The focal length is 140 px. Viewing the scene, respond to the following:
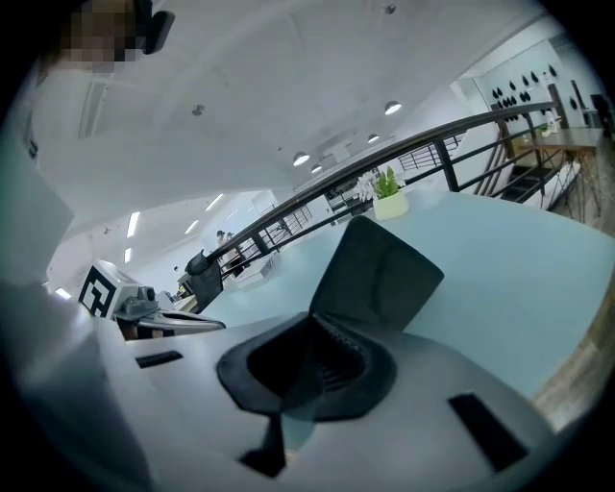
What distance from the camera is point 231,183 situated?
3237 millimetres

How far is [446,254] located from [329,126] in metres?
5.768

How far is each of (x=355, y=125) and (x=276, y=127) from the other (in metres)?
3.415

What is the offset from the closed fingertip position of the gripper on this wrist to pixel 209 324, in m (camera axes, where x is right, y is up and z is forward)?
(-0.117, -0.047, 0.033)

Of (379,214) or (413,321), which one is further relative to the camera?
(379,214)

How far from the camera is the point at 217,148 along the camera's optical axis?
2.605 meters

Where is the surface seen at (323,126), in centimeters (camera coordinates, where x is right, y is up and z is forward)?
(40.9, 393.4, 414.5)

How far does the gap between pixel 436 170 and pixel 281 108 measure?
3708 millimetres

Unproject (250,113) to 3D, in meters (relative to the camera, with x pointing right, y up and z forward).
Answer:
(-1.321, 2.780, 2.387)

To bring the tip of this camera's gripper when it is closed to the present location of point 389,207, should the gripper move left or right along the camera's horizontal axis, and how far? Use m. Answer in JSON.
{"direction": "right", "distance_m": 0.274}

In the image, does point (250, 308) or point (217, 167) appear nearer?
point (250, 308)

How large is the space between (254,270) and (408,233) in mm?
633

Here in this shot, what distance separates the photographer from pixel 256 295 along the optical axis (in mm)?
461

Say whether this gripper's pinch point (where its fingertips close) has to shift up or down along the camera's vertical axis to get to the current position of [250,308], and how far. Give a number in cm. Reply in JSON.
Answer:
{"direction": "down", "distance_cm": 14.6}

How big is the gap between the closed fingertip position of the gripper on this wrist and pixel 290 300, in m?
0.246

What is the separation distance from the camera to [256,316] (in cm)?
33.5

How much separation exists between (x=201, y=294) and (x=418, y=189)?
172.5 cm

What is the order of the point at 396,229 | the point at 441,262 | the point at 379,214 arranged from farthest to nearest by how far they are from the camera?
the point at 379,214 → the point at 396,229 → the point at 441,262

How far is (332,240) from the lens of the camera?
59.0 cm

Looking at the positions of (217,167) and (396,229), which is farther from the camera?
(217,167)

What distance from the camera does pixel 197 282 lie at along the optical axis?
1.107 m

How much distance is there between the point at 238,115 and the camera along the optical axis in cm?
226.7

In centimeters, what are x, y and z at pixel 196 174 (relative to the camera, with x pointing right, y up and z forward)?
(-220.9, 130.3, 220.7)

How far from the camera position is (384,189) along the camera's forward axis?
0.458 metres

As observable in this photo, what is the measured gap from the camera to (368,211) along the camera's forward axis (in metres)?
0.690

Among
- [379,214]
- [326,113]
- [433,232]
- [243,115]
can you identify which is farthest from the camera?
[326,113]

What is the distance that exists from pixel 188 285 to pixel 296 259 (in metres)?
1.719
